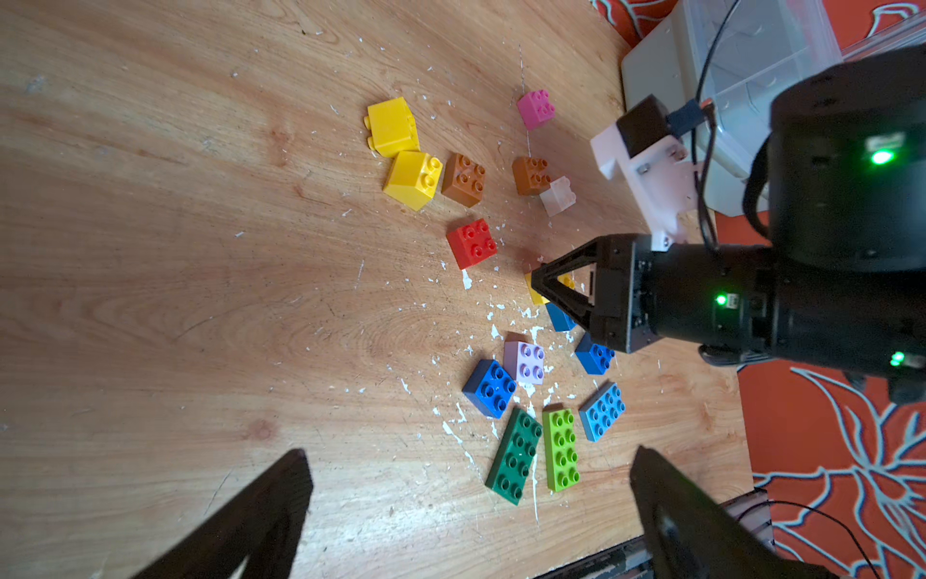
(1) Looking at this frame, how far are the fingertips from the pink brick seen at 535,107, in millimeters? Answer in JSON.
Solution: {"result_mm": 357}
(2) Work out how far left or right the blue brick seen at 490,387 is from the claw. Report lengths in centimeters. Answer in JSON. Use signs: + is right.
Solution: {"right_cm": 1.8}
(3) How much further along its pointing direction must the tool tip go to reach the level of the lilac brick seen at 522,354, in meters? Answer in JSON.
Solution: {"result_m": 0.164}
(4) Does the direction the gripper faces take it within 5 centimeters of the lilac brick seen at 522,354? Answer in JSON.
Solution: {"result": false}
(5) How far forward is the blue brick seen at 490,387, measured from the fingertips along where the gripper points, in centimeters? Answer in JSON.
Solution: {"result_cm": 13.1}
